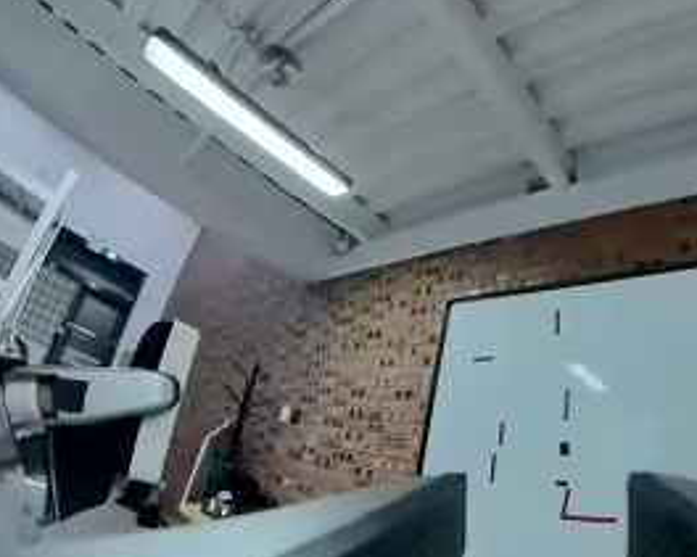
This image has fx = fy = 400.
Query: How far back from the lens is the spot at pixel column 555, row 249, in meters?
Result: 1.73m
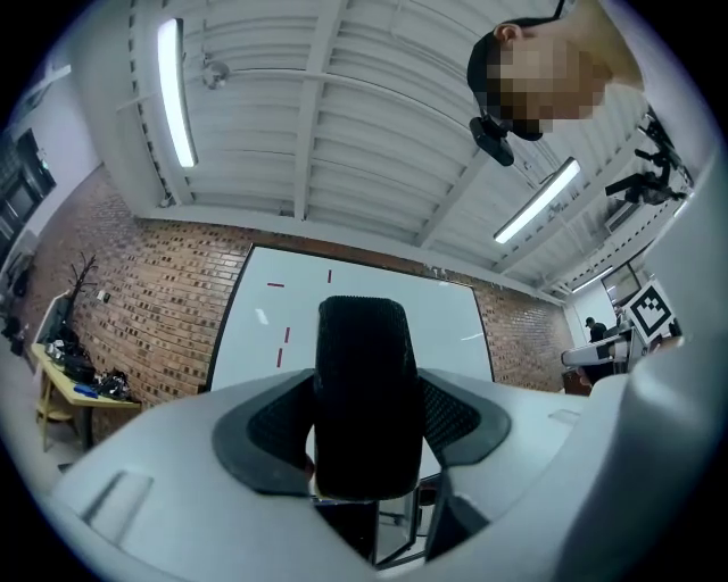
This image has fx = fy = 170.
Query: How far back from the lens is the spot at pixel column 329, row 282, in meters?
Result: 0.68m
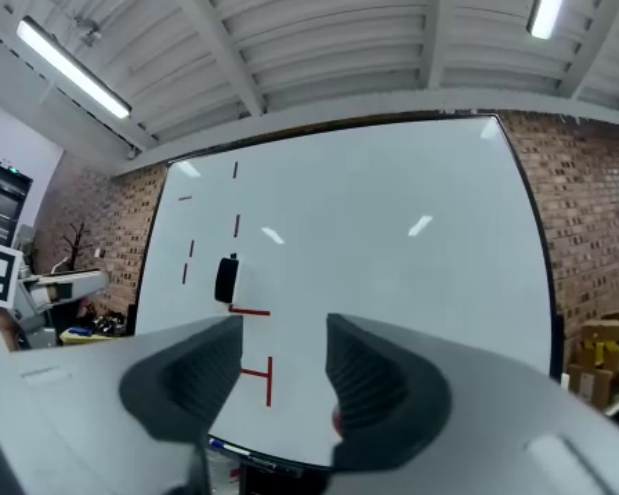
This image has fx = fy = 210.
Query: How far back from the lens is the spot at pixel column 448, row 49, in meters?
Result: 1.07m
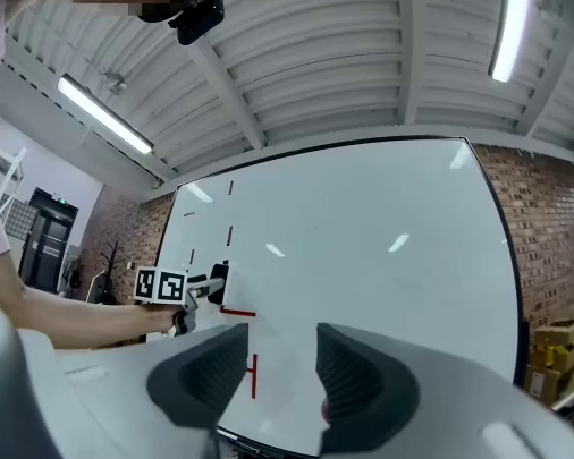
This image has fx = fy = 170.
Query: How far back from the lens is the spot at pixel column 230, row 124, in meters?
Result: 1.68m
